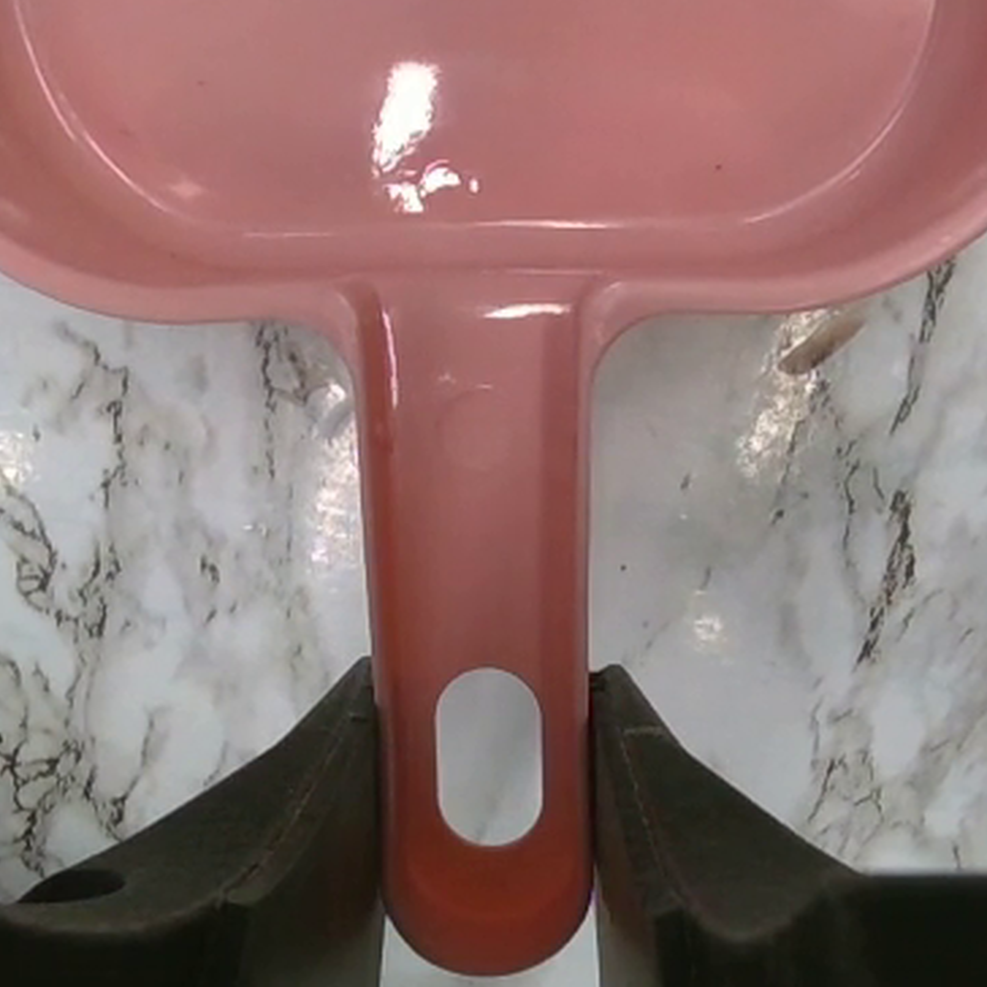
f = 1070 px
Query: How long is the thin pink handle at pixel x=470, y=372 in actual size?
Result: 80 millimetres
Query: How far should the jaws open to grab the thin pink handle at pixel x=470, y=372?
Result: 24 millimetres
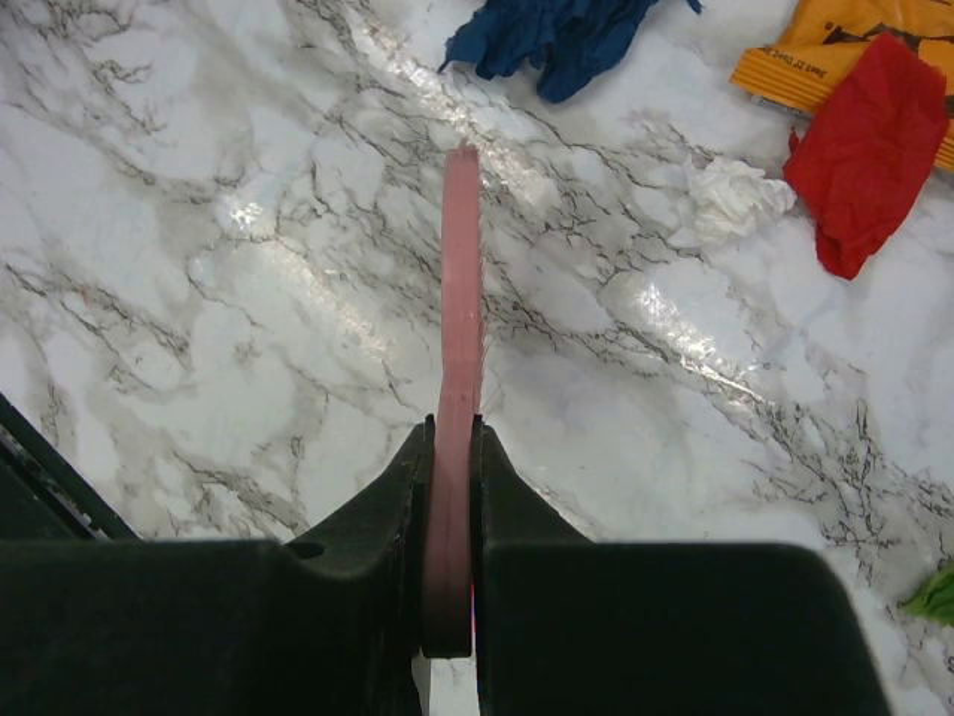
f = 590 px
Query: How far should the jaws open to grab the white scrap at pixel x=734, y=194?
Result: 45 millimetres
